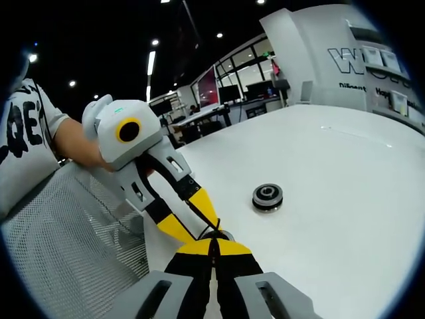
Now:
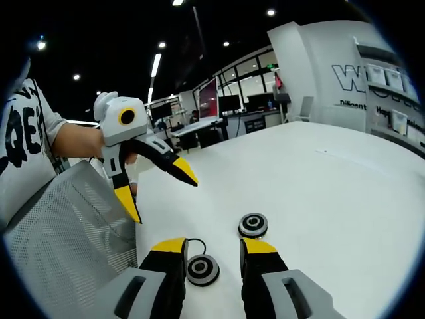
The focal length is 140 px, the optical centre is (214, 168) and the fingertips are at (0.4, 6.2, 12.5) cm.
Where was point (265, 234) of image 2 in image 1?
[281, 204]
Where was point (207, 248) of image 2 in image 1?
[221, 223]
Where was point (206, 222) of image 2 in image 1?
[218, 199]
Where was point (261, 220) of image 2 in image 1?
[276, 190]
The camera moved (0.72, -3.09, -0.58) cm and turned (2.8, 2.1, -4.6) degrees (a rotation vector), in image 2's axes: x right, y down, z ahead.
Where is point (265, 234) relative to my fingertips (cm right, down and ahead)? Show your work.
Same point in image 1: (281, 204)
Lens distortion: too large to triangulate
Depth ≈ 17.9 cm
Right of the camera ≈ 7.6 cm
Down from the camera ≈ 9.7 cm
Offset = (right, down, depth) − fingertips = (7.6, 9.7, 17.9) − (0.4, 6.2, 12.5) = (7.2, 3.5, 5.4) cm
Is that point where the fingertips would close? no
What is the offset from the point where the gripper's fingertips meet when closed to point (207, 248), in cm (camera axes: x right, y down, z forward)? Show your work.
Same point in image 1: (221, 223)
Lens distortion: too large to triangulate
Depth ≈ 18.0 cm
Right of the camera ≈ -0.9 cm
Down from the camera ≈ 11.6 cm
Offset = (right, down, depth) − fingertips = (-0.9, 11.6, 18.0) − (0.4, 6.2, 12.5) = (-1.3, 5.4, 5.5) cm
Is that point where the fingertips would close? no
